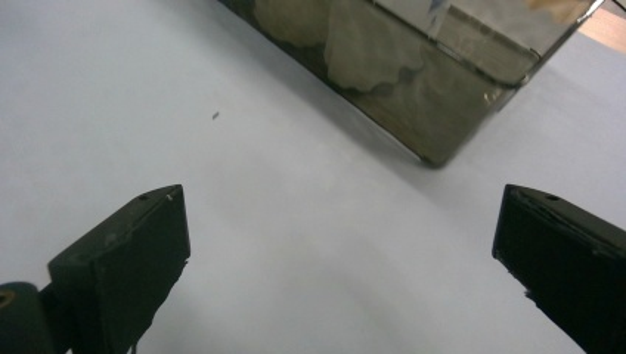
**Question:** Of point <446, 170> and point <281, 325>, which is a longer way from the camera? Return JSON.
**Answer:** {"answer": "point <446, 170>"}

**Question:** Camera-to-point <586, 24> range (centimeters)? No need to be exact. Return JSON.
**Answer:** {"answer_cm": 29}

**Question:** Depth reading at point <363, 264> (centimeters)? No need to be exact. Return JSON.
**Answer:** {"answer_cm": 17}

**Question:** Point <281, 325> and point <390, 275>: distance (centimeters)? No need to be exact. Return JSON.
**Answer:** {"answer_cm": 6}

**Question:** Please compute the straight-line distance between point <586, 24> and point <355, 142>. Measure in centimeters. No need to be exact. Return JSON.
**Answer:** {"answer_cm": 26}

**Question:** Camera distance of point <355, 142> (centimeters)? No need to be exact. Return JSON.
**Answer:** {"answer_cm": 21}

